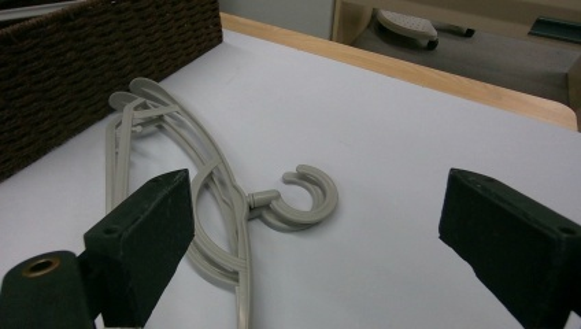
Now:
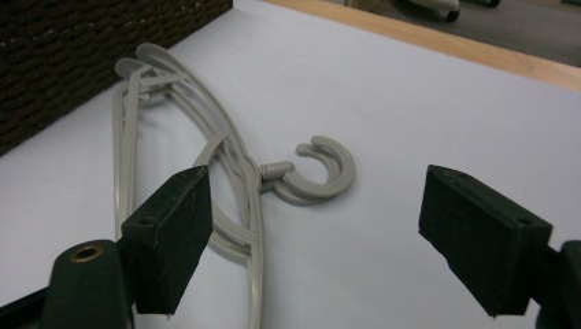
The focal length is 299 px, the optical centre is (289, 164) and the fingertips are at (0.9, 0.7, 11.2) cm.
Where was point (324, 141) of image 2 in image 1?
[308, 170]
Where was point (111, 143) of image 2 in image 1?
[104, 173]
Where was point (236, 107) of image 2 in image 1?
[225, 137]
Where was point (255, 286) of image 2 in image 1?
[243, 311]
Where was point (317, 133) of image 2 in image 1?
[302, 162]
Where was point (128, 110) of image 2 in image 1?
[121, 141]
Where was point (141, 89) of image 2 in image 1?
[134, 121]
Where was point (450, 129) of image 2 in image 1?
[428, 156]
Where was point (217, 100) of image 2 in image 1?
[206, 131]
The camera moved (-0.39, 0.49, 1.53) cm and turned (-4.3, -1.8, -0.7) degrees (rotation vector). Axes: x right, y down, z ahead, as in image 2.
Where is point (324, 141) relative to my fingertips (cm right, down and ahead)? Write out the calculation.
In image 1: (308, 170)
Lens distortion: small
Without the rotation = (308, 170) rotated by (4.3, 1.8, 0.7) degrees = (318, 148)
Parallax in y = 148 - 141 = 7 px, too small to triangulate
Depth by eye ≈ 27.4 cm
Right of the camera = (x - centre x) · depth / focal length = (324 - 289) · 27.4 / 299 = 3.2 cm
Down from the camera = (y - centre y) · depth / focal length = (141 - 164) · 27.4 / 299 = -2.1 cm
From the fingertips = (right, down, depth) - fingertips = (3.2, -2.1, 27.4) - (0.9, 0.7, 11.2) = (2.3, -2.8, 16.2) cm
Between the fingers? no
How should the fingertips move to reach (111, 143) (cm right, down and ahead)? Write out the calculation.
In image 1: (104, 173)
Lens distortion: small
Without the rotation = (104, 173) rotated by (4.3, 1.8, 0.7) degrees = (117, 148)
Parallax in x = 117 - 111 = 6 px, too small to triangulate
Depth by eye ≈ 29.1 cm
Right of the camera ≈ -17.5 cm
Down from the camera ≈ -2.1 cm
From the fingertips = (right, down, depth) - fingertips = (-17.5, -2.1, 29.1) - (0.9, 0.7, 11.2) = (-18.4, -2.8, 17.9) cm
Between the fingers? no
